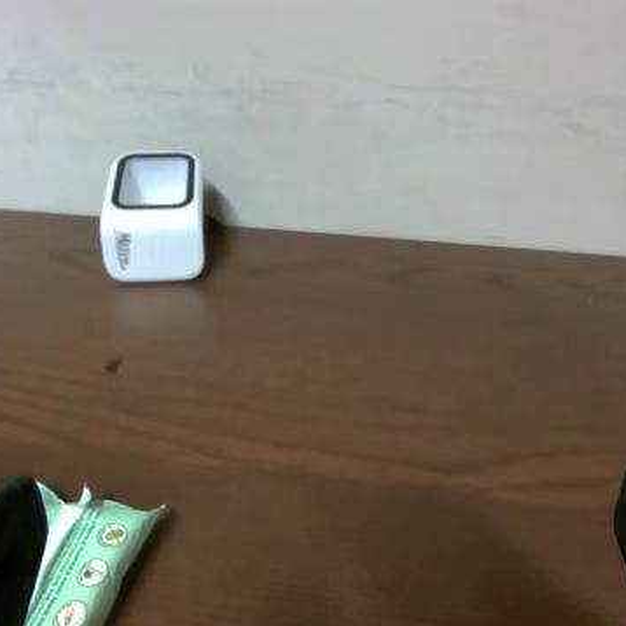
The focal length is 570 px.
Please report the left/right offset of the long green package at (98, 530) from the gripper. left by 99mm
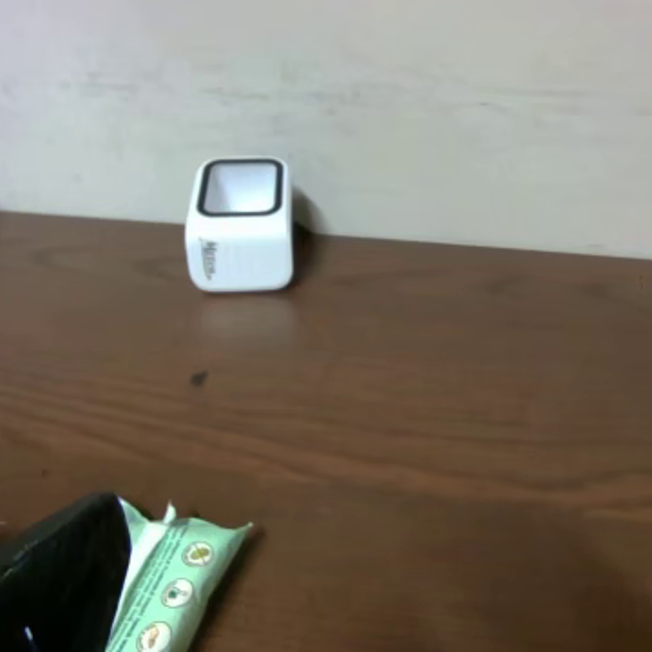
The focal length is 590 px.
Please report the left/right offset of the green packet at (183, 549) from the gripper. left by 99mm
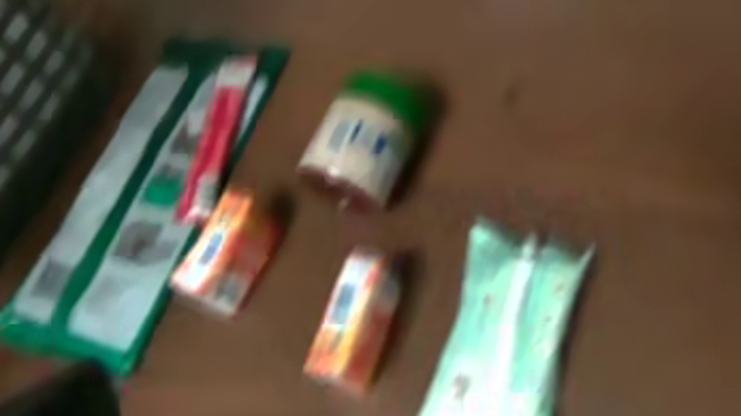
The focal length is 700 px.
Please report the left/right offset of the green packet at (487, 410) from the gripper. right by 18mm
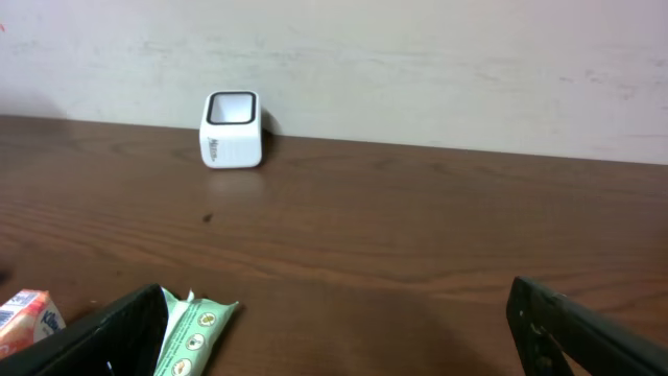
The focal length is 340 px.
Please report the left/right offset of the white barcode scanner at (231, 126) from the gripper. left by 147mm
